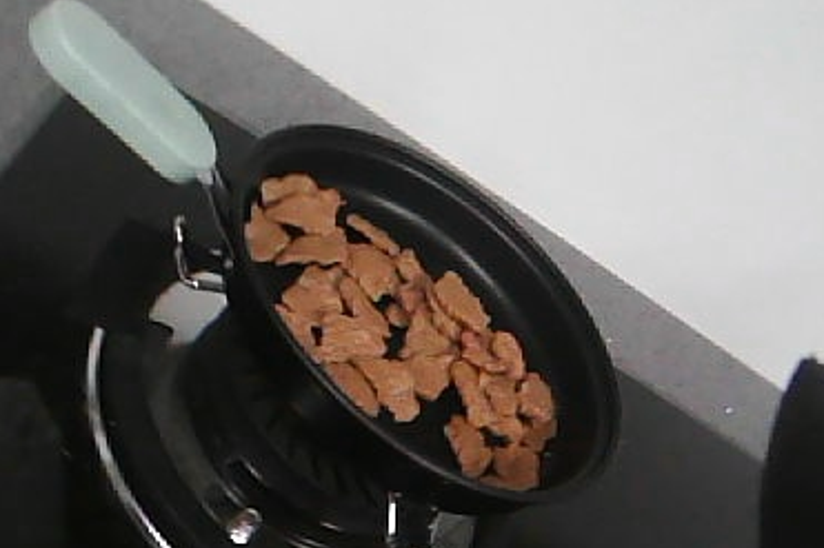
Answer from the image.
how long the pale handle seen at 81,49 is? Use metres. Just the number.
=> 0.064
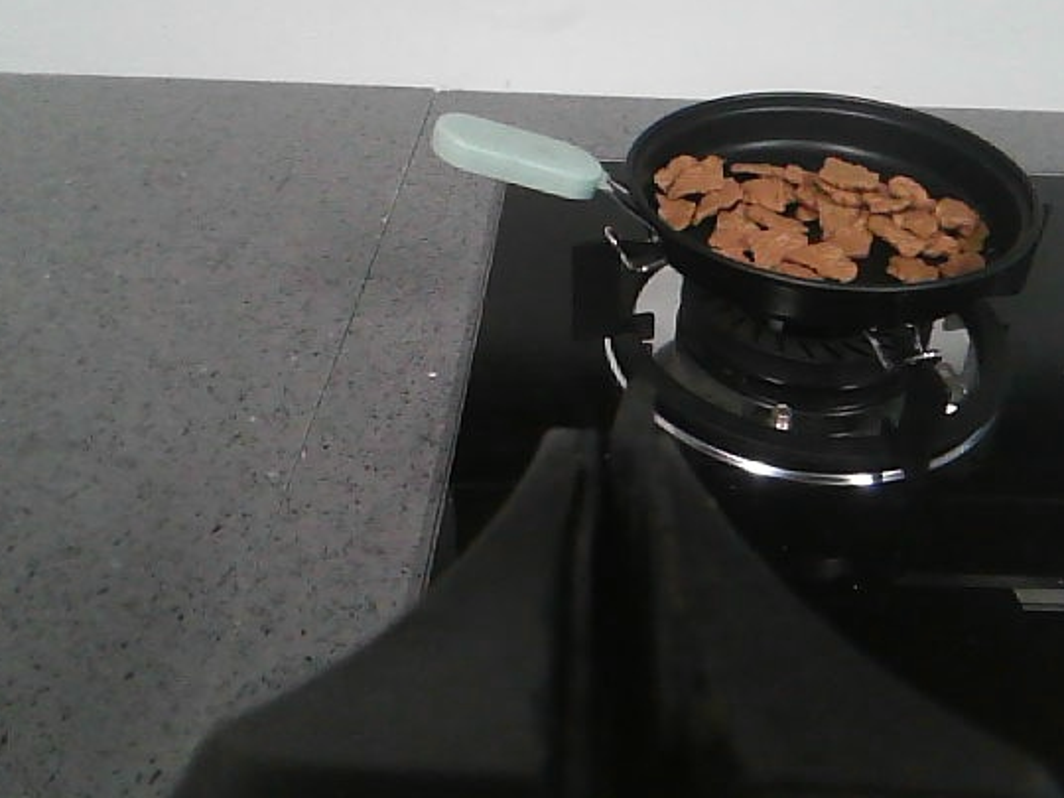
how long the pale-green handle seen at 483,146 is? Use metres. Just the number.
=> 0.064
